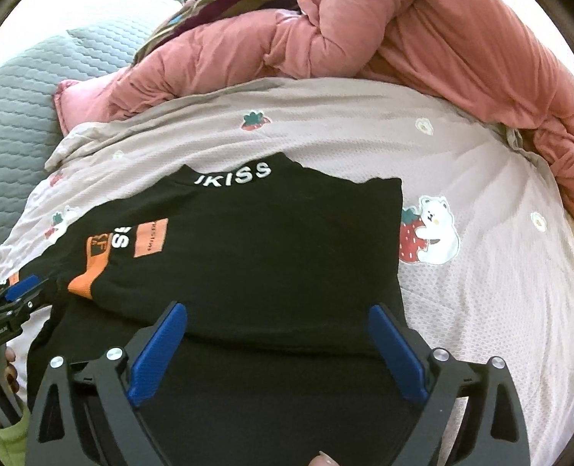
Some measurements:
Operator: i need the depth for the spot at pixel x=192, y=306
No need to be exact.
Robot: 16 cm
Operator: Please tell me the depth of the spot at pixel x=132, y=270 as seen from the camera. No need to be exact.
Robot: 20 cm
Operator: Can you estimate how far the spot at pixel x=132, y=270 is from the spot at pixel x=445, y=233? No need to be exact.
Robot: 32 cm
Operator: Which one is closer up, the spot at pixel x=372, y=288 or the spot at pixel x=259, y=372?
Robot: the spot at pixel x=259, y=372
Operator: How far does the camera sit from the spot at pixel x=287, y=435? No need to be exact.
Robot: 10 cm
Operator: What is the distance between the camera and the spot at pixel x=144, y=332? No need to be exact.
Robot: 8 cm
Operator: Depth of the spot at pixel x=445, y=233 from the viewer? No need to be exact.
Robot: 20 cm
